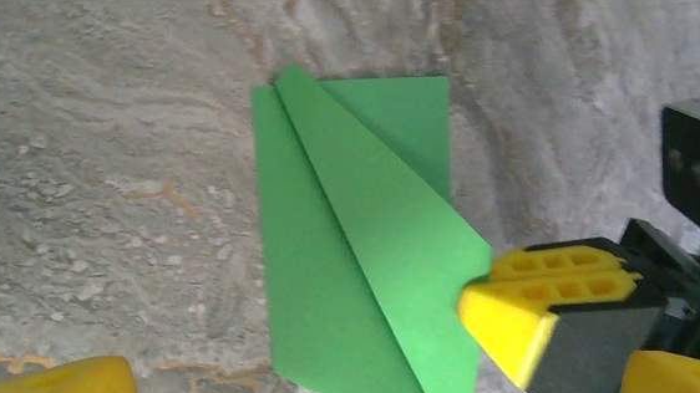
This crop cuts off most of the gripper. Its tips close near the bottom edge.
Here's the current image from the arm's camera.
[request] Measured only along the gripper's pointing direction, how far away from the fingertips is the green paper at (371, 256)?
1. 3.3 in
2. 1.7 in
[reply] 1.
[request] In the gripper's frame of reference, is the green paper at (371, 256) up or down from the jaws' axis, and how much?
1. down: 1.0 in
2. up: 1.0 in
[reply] 1.
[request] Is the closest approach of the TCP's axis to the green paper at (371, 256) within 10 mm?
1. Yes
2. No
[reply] 2.
